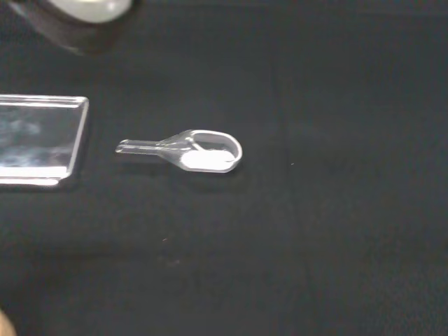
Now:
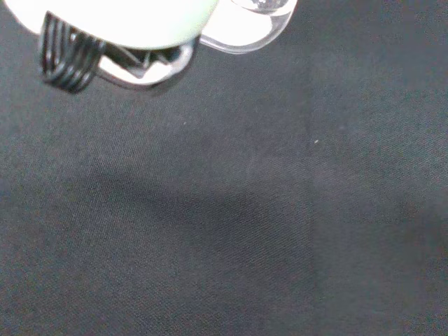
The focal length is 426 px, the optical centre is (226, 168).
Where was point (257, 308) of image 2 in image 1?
[280, 237]
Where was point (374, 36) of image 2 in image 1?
[318, 100]
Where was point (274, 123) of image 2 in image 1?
[274, 155]
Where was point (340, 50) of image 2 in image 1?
[301, 111]
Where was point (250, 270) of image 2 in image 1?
[274, 223]
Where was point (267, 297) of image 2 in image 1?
[283, 233]
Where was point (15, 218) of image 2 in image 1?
[168, 212]
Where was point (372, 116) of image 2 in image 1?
[322, 146]
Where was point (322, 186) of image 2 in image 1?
[301, 183]
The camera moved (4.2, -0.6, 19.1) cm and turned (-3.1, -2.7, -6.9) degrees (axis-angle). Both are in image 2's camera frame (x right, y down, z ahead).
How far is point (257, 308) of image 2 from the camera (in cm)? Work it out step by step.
In image 1: (280, 237)
Lens distortion: small
Corrected for the turn = (280, 237) rotated by (3.1, 2.7, 6.9) degrees = (293, 221)
Disparity in y = 221 − 308 = -87 px
Pixels from centre = 221 − 168 = 53 px
Depth = (focal length × move down − pixels from centre × move ahead) / disparity = (426 × (-0.6) − 53 × 19.1) / (-87) = (-255.6 − 1012.3) / (-87) = -1267.9 / (-87) = 14.6 cm
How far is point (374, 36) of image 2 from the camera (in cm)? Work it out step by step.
In image 1: (318, 100)
Lens distortion: small
Corrected for the turn = (318, 100) rotated by (3.1, 2.7, 6.9) degrees = (349, 88)
Disparity in y = 88 − 36 = 52 px
Pixels from centre = 88 − 168 = -80 px
Depth = (focal length × move down − pixels from centre × move ahead) / disparity = (426 × (-0.6) − (-80) × 19.1) / 52 = (-255.6 − (-1528)) / 52 = 1272.4 / 52 = 24.5 cm
